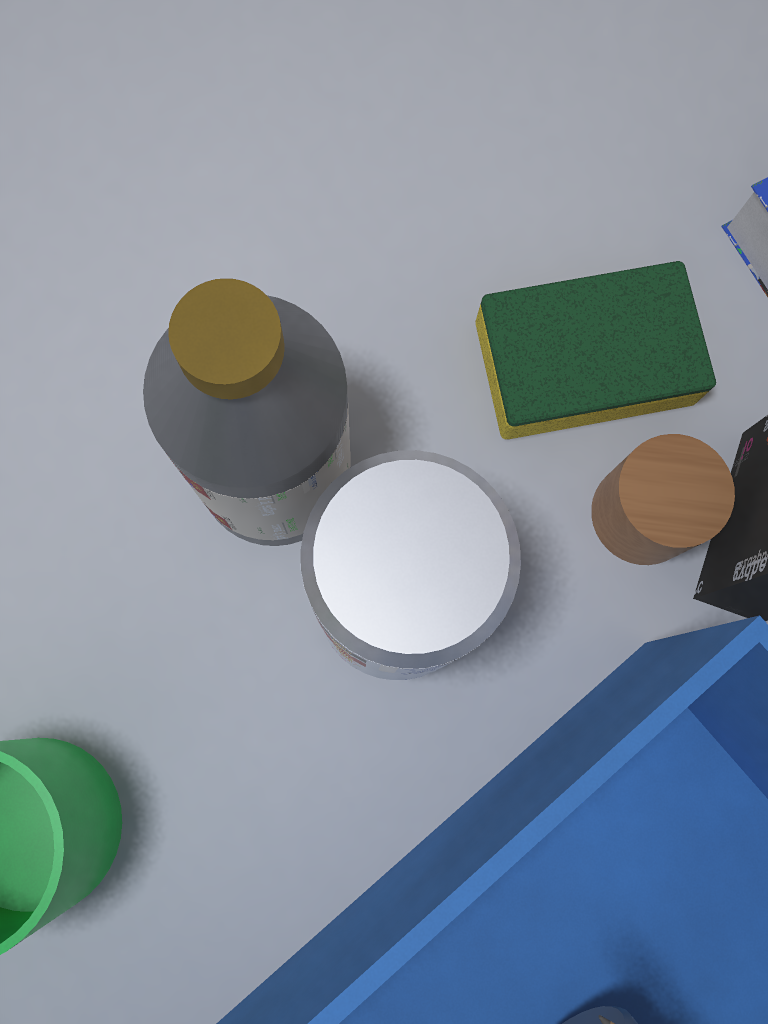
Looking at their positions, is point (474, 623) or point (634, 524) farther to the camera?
point (634, 524)

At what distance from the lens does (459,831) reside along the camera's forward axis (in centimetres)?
35.1

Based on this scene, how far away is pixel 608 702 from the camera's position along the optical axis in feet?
1.161

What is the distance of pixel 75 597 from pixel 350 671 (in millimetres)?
117

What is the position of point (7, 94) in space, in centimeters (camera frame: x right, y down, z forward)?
(-17.2, -19.1, 45.3)

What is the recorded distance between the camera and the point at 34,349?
430mm

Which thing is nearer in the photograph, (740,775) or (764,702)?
(764,702)

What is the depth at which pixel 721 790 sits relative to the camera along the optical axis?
0.397m

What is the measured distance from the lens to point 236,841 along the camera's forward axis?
1.286 ft

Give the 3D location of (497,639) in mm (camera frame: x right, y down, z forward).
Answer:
(47, 53, 410)

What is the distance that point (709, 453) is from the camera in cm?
38.0

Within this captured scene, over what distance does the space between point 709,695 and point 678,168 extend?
0.241 meters

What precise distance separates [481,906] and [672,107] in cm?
36.2

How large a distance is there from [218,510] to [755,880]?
254mm

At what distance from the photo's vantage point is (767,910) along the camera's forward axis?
38.9cm

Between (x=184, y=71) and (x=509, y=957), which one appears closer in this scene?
(x=509, y=957)

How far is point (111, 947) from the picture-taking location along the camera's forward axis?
1.257ft
